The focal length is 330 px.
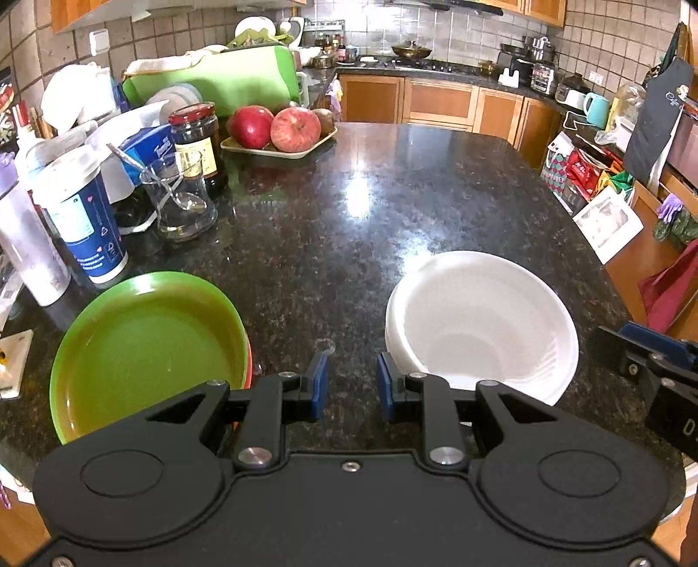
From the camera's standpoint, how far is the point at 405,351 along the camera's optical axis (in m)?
0.165

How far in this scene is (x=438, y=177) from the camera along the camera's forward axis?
0.448m

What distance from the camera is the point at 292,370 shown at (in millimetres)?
236

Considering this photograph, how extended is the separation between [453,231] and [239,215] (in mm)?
256

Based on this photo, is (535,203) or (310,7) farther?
(310,7)

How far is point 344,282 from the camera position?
299mm

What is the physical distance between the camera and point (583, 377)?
0.222m

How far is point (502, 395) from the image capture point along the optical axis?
0.085 meters

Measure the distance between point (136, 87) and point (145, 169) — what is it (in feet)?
1.430

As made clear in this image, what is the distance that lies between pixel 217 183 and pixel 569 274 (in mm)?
458

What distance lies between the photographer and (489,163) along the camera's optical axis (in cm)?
49.8

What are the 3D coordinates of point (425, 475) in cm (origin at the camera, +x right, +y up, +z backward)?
(1.4, -3.7, -5.5)

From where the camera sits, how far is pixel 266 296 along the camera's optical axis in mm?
287

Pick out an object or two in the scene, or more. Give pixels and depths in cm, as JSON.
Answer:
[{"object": "dark jar", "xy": [196, 140], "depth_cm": 34.7}, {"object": "dark granite counter", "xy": [349, 218], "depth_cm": 37.0}, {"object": "green plate", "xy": [148, 349], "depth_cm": 22.7}, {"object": "green cutting board", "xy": [227, 83], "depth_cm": 53.7}, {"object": "spoon", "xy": [183, 205], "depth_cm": 33.6}, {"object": "blue cup", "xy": [87, 227], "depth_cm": 24.7}]

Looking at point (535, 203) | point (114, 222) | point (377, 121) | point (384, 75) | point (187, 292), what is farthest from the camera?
point (377, 121)

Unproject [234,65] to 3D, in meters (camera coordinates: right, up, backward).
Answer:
(-0.228, 0.428, -0.500)

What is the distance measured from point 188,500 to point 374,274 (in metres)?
0.273

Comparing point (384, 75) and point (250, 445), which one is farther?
point (384, 75)
